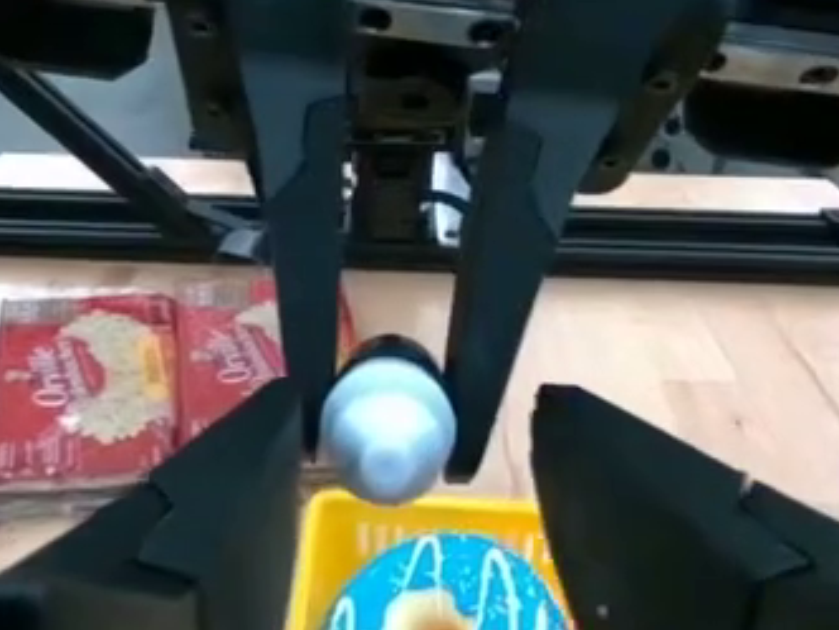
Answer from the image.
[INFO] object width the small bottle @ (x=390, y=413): 1.7 cm
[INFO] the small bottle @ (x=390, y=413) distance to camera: 10.0 cm
